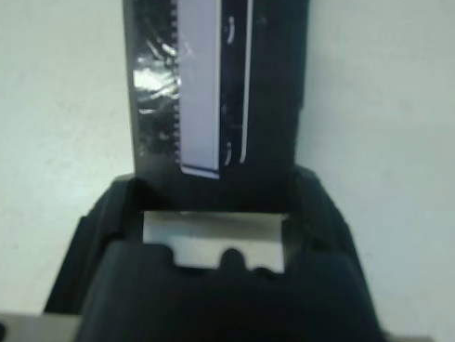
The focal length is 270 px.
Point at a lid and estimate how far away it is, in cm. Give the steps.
Location: (217, 75)
Edge pixels: (130, 92), (302, 92)
Size in the image = 302 − 130 = 172 px
Physical size ≈ 6.2 cm
Distance = focal length × physical size / size in the image = 270 × 6.2 / 172 = 9.7 cm
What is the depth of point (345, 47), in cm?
13.8
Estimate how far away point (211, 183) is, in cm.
10.1
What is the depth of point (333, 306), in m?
0.045
